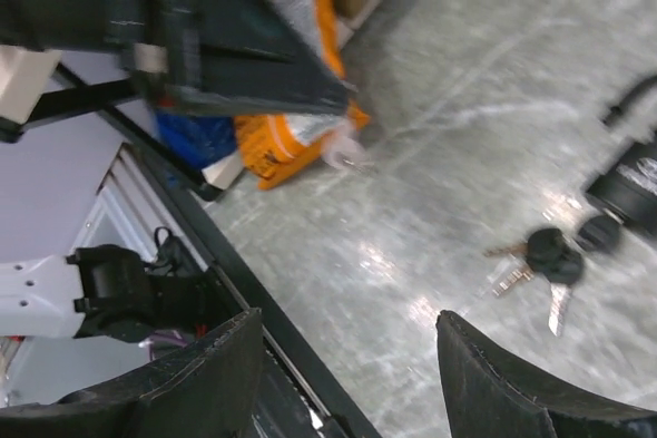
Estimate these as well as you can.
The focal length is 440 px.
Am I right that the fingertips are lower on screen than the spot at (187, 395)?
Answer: no
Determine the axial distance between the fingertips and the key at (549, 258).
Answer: 13 cm
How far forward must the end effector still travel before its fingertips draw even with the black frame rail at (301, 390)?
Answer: 11 cm
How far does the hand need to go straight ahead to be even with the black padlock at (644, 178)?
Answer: 15 cm
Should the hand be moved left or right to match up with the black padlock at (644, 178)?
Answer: right
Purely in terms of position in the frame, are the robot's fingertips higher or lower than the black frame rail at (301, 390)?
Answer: higher
